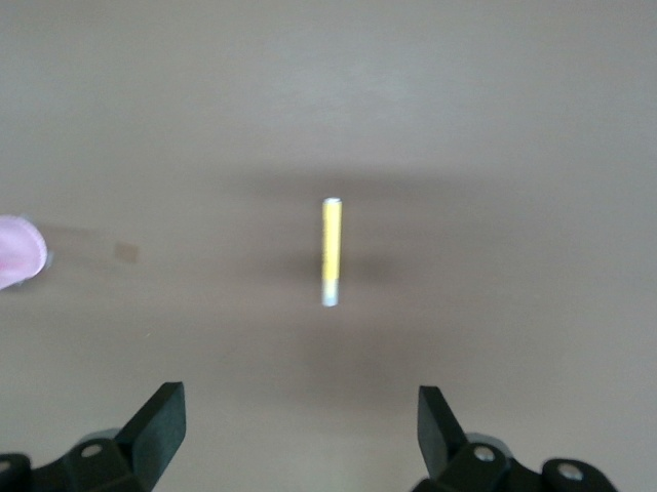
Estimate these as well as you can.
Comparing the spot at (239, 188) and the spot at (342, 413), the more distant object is the spot at (342, 413).
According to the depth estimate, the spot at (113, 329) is 21 inches from the camera.
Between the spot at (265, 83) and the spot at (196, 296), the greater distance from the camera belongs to the spot at (196, 296).
